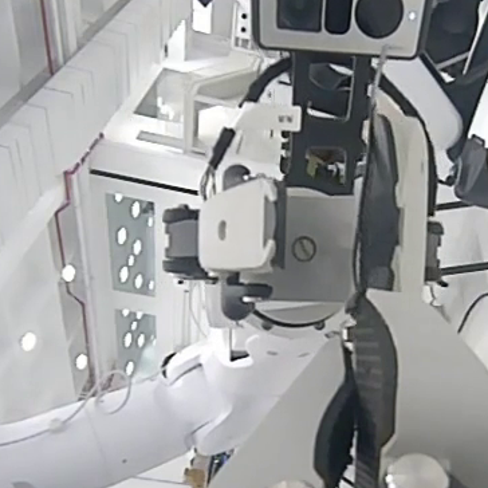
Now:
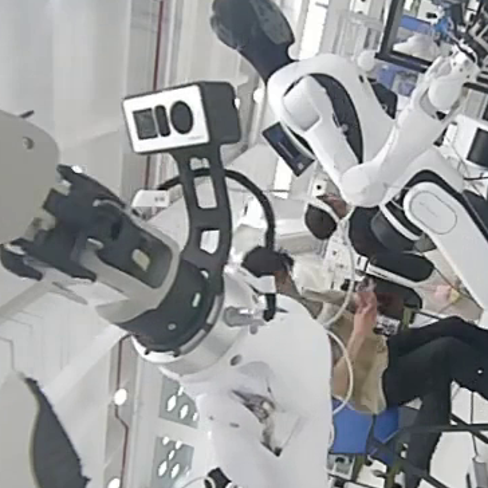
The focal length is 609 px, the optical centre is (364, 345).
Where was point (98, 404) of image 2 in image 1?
[47, 282]
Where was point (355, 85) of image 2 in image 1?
out of view
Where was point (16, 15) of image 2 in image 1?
out of view
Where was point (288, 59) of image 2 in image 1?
out of view
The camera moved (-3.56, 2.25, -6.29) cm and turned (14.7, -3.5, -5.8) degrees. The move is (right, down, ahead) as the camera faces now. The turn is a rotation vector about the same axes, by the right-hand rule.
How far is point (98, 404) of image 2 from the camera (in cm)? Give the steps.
In image 1: (47, 282)
Lens distortion: too large to triangulate
Depth ≈ 586.0 cm
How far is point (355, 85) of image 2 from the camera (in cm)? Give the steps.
In image 1: out of view, so can't triangulate
Depth ≈ 171.5 cm
